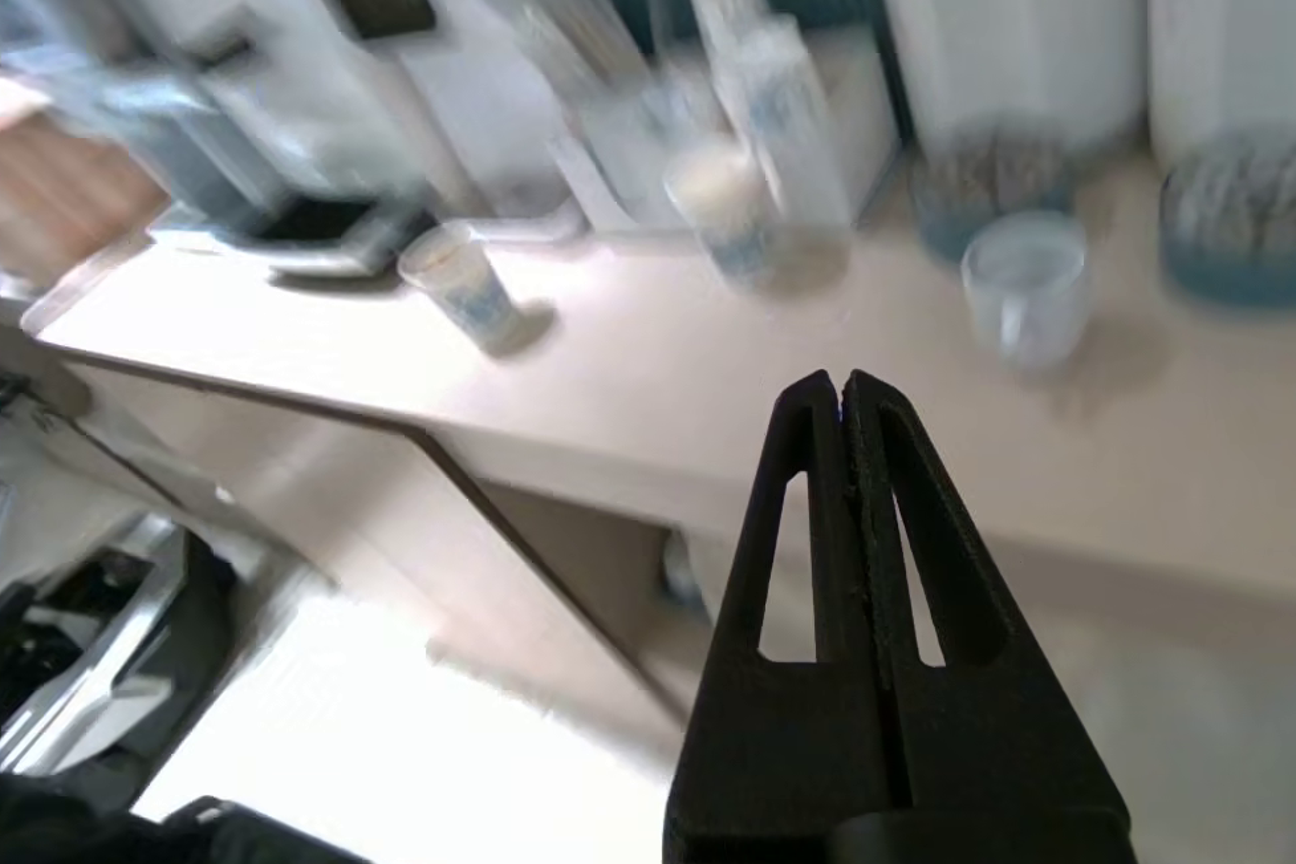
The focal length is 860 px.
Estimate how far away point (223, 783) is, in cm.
179.0
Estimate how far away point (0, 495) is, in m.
2.47
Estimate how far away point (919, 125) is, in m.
0.72
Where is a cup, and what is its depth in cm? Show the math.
Pixel: (1022, 264)
Edges: (1018, 214), (1039, 370)
Apparent size = √((1039 - 1018)² + (370 - 214)²) = 157 px
Actual size ≈ 10.1 cm
Distance from the camera = focal length · actual size / apparent size = 860 · 10.1 / 157 = 55.3 cm
